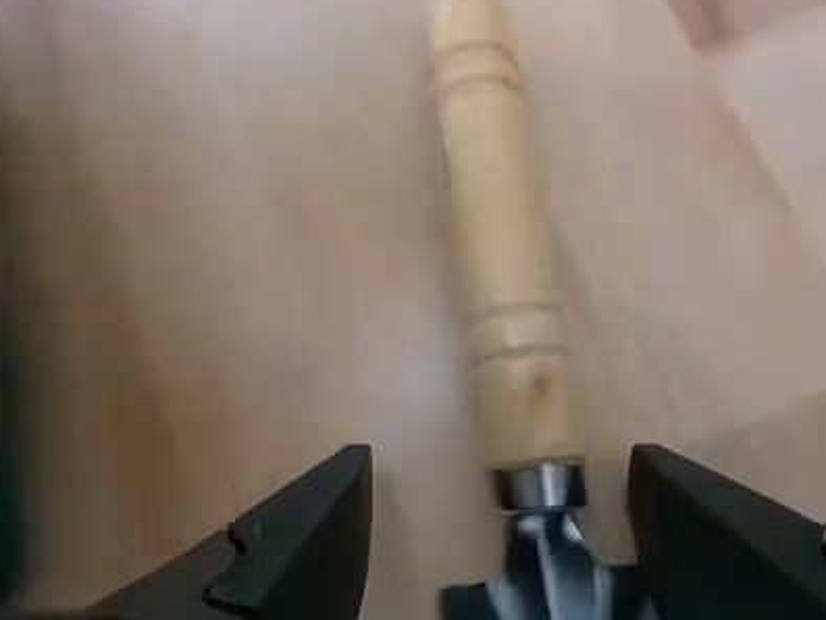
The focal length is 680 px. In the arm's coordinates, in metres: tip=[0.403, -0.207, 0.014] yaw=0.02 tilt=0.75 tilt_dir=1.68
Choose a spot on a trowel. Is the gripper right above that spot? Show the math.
Trowel: at (502, 302)
Where the gripper would land: (501, 486)
Error right in the picture: about 0.002 m
Error up in the picture: about 0.027 m
Picture right, in the arm's axes = (cos(yaw), sin(yaw)) = (cos(0.02), sin(0.02)) = (1.000, 0.020)
Picture up, in the arm's axes = (-sin(yaw), cos(yaw)) = (-0.020, 1.000)
Move = error right * picture right + error up * picture up = 0.002 * (1.000, 0.020) + 0.027 * (-0.020, 1.000) = (0.001, 0.027) m
Goal = tip + move = (0.403, -0.207) + (0.001, 0.027) = (0.404, -0.180) m
Length of the move = sqrt(0.001^2 + 0.027^2) = 0.027 m
Lined up (within 0.02 m)? 0.027 >= 0.02, so no
